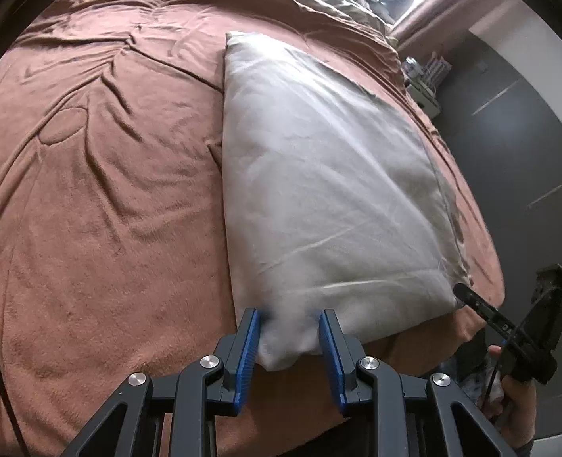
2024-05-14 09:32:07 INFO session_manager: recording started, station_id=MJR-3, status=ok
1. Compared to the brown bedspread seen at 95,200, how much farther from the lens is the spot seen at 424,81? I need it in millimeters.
1084 millimetres.
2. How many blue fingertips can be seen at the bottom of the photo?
There are two blue fingertips.
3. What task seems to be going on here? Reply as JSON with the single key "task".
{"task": "handling or spreading out a piece of fabric"}
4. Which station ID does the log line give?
MJR-3
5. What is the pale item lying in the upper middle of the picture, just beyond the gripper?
A piece of grey cloth
